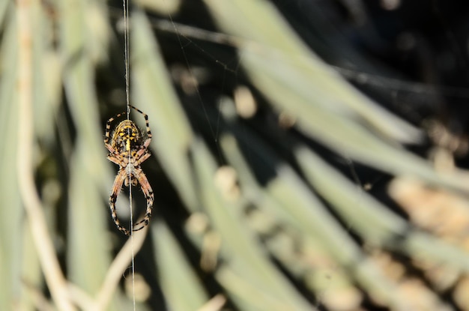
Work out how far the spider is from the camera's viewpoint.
about 11.4 inches
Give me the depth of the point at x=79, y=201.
about 10.3 inches
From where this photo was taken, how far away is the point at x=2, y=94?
about 10.2 inches
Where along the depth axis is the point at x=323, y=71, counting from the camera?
about 11.8 inches
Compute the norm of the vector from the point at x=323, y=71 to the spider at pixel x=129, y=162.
about 2.6 inches
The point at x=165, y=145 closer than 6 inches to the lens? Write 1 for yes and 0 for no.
0
